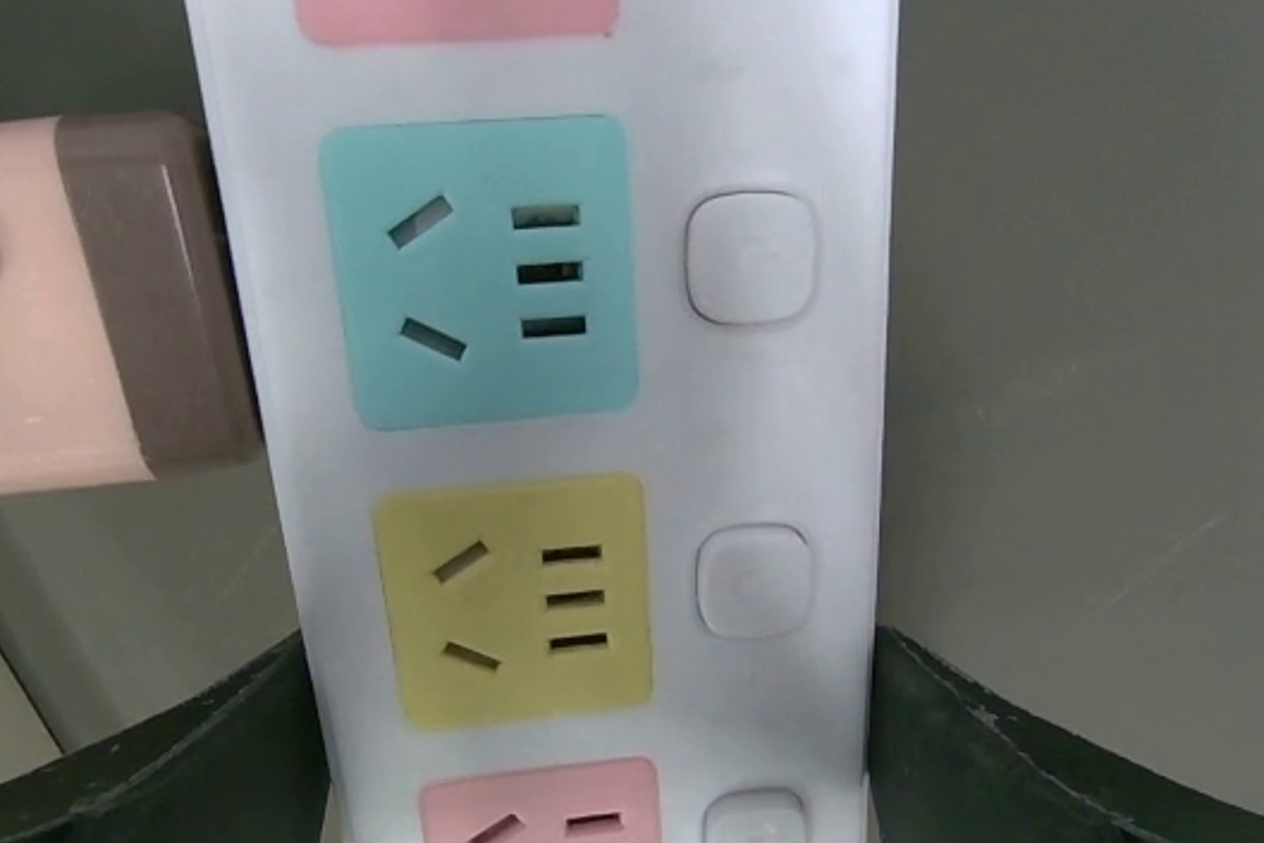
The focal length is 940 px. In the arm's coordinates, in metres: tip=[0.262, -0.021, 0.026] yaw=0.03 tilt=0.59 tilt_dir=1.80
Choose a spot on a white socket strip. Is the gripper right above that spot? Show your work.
White socket strip: at (744, 68)
Going straight down, the gripper lands at: (607, 643)
Offset right in the image ≈ 0.018 m
Offset up in the image ≈ 0.080 m
Image right, in the arm's axes = (cos(yaw), sin(yaw)) = (cos(0.03), sin(0.03)) = (1.000, 0.030)
Image up, in the arm's axes = (-sin(yaw), cos(yaw)) = (-0.030, 1.000)
Move = offset right · image right + offset up · image up = 0.018 · (1.000, 0.030) + 0.080 · (-0.030, 1.000) = (0.016, 0.081) m
Goal = tip + move = (0.262, -0.021) + (0.016, 0.081) = (0.278, 0.060) m
Distance to move = √(0.016² + 0.081²) = 0.083 m
Lined up (within 0.02 m)? 0.083 ≥ 0.02, so no
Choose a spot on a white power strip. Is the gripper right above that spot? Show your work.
White power strip: at (560, 185)
Going straight down, the gripper lands at: (607, 643)
Offset right in the image ≈ -0.002 m
Offset up in the image ≈ 0.067 m
Image right, in the arm's axes = (cos(yaw), sin(yaw)) = (cos(0.03), sin(0.03)) = (1.000, 0.030)
Image up, in the arm's axes = (-sin(yaw), cos(yaw)) = (-0.030, 1.000)
Move = offset right · image right + offset up · image up = -0.002 · (1.000, 0.030) + 0.067 · (-0.030, 1.000) = (-0.004, 0.067) m
Goal = tip + move = (0.262, -0.021) + (-0.004, 0.067) = (0.258, 0.046) m
Distance to move = √((-0.004)² + 0.067²) = 0.067 m
Lined up (within 0.02 m)? 0.067 ≥ 0.02, so no
